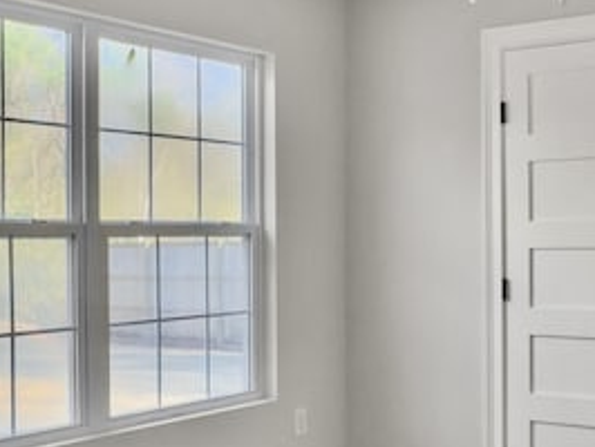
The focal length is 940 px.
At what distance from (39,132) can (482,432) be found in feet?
7.43

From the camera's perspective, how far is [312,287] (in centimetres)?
446

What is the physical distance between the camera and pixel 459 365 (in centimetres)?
424

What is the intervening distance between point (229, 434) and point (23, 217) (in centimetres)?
131

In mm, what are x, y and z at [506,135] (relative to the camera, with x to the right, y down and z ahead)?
(923, -389, 4087)

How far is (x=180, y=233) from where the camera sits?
3.91m

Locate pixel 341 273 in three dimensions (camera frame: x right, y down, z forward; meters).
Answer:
(0.22, 0.25, 4.62)

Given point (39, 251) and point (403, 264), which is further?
point (403, 264)

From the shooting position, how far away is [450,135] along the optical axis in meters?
4.29

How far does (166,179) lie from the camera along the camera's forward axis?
12.7 ft

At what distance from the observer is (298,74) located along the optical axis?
4402mm

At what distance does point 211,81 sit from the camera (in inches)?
162

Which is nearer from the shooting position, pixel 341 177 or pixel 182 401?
pixel 182 401

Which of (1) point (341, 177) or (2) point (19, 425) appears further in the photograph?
(1) point (341, 177)

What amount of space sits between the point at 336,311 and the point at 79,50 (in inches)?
70.2

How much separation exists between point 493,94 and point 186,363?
5.77 feet

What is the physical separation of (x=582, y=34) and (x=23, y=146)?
2.25 m

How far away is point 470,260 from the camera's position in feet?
13.9

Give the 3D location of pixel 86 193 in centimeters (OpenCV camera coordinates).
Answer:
(-76, -11, 353)

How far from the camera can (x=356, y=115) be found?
462 centimetres

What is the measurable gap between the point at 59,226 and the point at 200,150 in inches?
31.3
